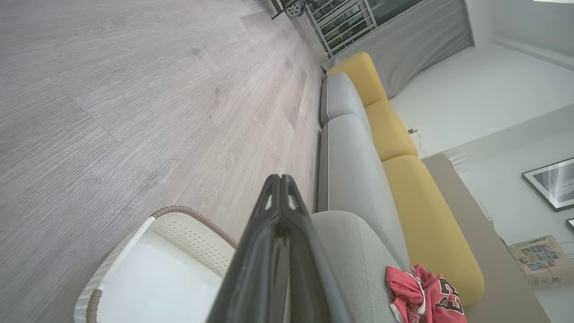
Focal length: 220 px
the seat located at [354, 251] distance from lens (metres): 0.59
the clothing located at [423, 292]–the seat located at [354, 251] distance (metres): 0.19
camera range to the point at [455, 168] (metres): 2.18
foreground pick, the basket located at [179, 222] vs the clothing located at [423, 292]: basket
d(the basket located at [179, 222], the point at [474, 291]) (metres): 1.48
d_depth(the point at [487, 140], the point at [297, 145]) (metres): 0.63
spatial distance the point at [487, 140] to the point at [370, 94] (metres): 1.33
camera range to the point at [412, 135] (metres): 2.53
